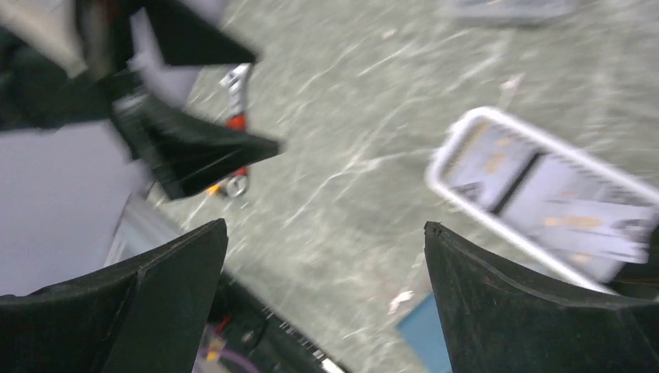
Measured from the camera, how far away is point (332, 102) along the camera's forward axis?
0.498 metres

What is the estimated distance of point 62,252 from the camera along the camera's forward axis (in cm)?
61.7

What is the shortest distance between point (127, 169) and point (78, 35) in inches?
21.83

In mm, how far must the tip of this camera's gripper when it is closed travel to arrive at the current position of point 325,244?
340

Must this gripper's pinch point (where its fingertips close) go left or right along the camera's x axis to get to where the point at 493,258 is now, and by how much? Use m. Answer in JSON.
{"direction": "right", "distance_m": 0.052}

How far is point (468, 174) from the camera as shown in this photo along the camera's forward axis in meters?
0.392

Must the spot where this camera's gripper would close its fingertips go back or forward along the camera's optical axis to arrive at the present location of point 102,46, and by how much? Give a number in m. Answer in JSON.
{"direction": "forward", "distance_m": 0.021}

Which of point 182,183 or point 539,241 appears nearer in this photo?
point 182,183

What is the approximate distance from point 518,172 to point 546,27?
6.88 inches

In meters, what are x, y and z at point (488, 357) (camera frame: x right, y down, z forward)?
(0.040, 0.045, 0.087)

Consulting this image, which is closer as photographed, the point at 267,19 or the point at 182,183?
the point at 182,183

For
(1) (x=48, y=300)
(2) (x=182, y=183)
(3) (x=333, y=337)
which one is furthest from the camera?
(3) (x=333, y=337)

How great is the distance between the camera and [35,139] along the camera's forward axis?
49.9 centimetres

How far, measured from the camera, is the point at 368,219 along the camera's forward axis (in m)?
0.458

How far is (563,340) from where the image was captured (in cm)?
5.8

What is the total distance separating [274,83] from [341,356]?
1.385 feet

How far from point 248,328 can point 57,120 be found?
41.8 cm

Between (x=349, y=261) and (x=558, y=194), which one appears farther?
(x=349, y=261)

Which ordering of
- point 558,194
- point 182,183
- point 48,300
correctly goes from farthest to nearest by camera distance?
point 558,194
point 182,183
point 48,300

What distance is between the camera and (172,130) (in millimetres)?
184

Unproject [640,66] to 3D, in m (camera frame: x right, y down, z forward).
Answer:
(0.317, -0.123, 0.347)

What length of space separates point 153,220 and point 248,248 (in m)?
0.229

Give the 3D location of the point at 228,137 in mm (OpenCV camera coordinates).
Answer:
(-66, -29, 207)

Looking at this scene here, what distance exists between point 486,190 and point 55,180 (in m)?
0.655

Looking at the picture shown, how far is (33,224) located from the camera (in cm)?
55.4

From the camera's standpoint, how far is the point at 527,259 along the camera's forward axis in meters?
0.374

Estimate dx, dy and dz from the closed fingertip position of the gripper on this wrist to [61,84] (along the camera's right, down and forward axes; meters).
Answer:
(-0.139, -0.072, 0.027)
